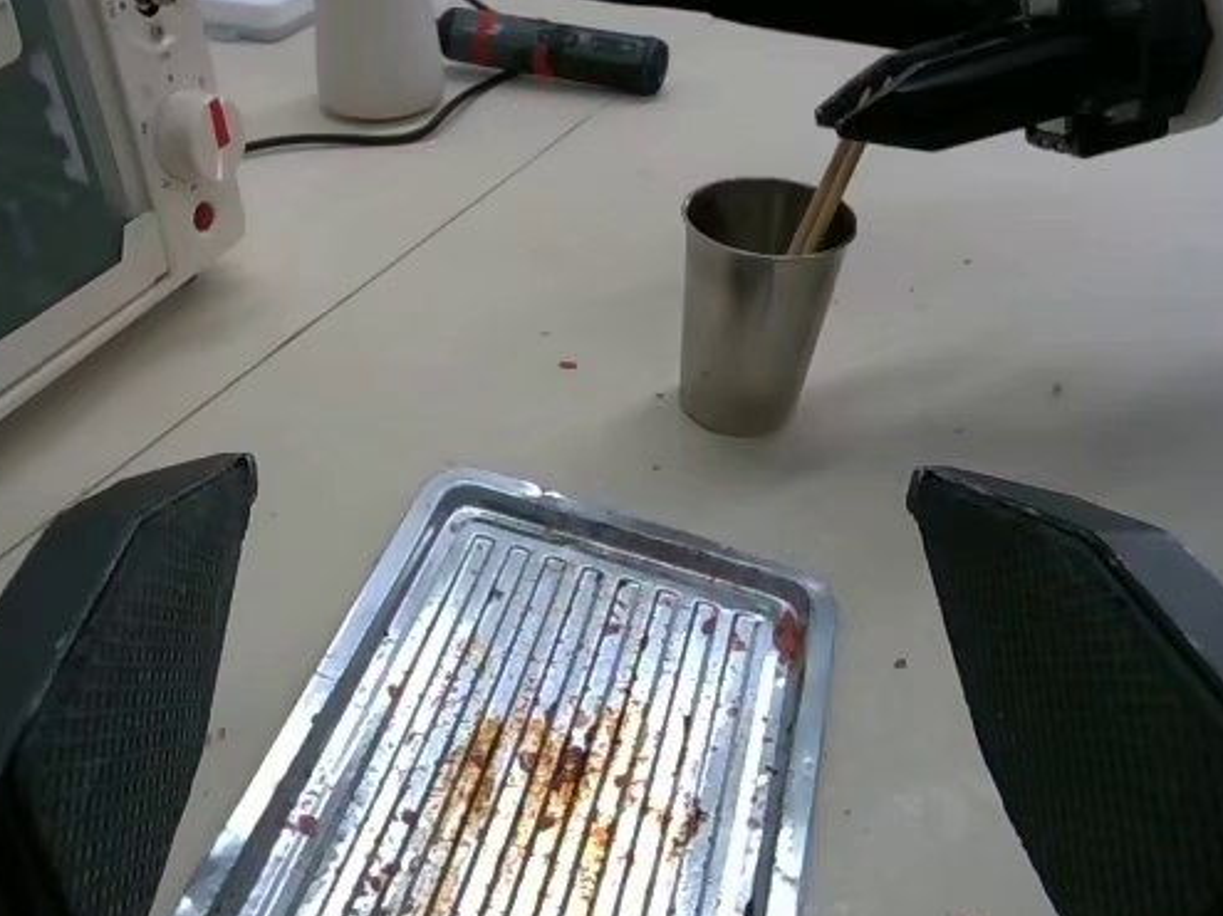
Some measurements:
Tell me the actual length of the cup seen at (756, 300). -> 0.093m
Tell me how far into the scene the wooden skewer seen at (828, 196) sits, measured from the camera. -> 0.318m
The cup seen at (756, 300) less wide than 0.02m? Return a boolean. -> false
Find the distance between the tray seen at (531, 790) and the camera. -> 0.253m
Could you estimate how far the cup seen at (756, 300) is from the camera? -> 0.335m
